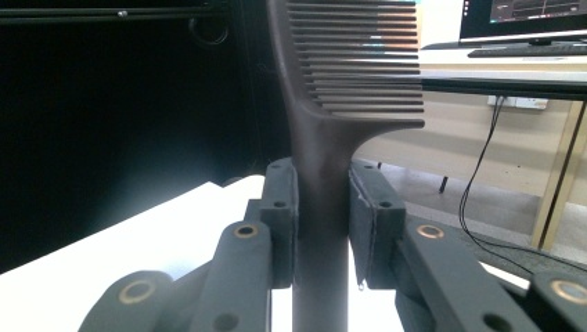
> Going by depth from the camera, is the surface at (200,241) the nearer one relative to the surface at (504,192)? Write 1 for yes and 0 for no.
1
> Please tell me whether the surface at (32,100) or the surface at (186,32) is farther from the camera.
The surface at (186,32)
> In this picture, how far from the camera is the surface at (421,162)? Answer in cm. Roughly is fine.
Approximately 143 cm
